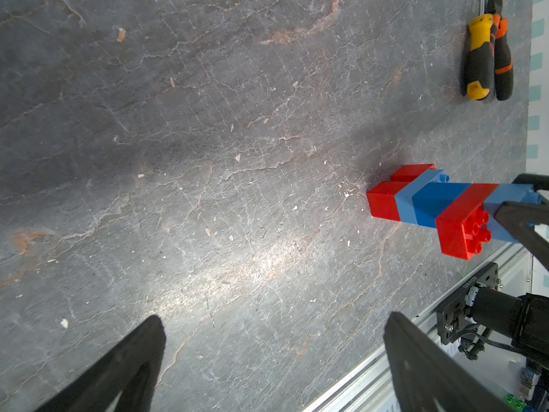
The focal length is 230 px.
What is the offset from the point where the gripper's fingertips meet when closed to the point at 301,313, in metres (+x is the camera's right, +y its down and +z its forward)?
(0.031, 0.063, 0.161)

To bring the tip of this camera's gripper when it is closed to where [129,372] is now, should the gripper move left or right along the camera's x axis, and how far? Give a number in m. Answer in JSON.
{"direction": "left", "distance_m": 0.047}

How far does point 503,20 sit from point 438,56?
0.16 metres

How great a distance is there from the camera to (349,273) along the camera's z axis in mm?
286

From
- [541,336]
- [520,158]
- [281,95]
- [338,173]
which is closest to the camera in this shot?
[281,95]

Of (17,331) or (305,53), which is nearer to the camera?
(17,331)

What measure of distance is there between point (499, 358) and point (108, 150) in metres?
0.84

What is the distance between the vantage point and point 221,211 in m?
0.20

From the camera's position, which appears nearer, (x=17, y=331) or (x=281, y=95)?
(x=17, y=331)

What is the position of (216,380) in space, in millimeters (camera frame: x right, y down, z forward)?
(-55, 153, 218)

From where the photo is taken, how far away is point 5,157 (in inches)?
5.33

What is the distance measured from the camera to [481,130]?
15.95 inches

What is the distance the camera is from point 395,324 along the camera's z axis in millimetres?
89

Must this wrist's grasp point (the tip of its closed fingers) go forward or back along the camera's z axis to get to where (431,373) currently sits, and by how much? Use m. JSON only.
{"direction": "back", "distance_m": 0.027}

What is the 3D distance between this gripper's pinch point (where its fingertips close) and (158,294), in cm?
12.9

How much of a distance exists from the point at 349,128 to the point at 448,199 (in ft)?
0.39

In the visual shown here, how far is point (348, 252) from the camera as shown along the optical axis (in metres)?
0.28

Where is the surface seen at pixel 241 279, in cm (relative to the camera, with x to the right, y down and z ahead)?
(-3.1, 6.5, 21.8)

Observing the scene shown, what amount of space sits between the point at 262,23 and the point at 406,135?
0.23 metres

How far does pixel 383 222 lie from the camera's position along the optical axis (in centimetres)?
30.6

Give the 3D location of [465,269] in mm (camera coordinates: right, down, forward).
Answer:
(351, 109, 429)

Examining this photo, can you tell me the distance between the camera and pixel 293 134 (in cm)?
22.7

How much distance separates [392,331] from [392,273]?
268 mm

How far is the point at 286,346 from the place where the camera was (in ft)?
0.83

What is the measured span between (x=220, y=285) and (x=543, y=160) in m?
0.75

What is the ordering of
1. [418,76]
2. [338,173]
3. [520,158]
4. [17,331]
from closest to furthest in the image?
[17,331]
[338,173]
[418,76]
[520,158]
